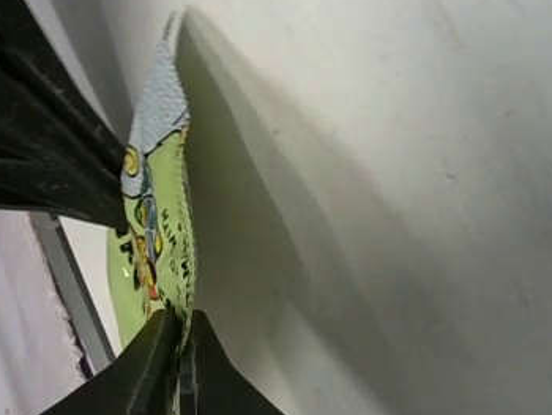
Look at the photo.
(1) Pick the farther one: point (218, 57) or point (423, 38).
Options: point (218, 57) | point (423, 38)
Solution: point (218, 57)
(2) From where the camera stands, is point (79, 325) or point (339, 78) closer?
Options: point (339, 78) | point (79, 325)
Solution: point (339, 78)
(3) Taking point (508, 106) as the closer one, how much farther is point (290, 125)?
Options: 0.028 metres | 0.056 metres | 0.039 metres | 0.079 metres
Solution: 0.039 metres
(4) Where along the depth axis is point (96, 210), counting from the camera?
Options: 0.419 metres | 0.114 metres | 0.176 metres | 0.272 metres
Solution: 0.176 metres
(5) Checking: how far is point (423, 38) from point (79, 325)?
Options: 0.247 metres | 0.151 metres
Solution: 0.247 metres
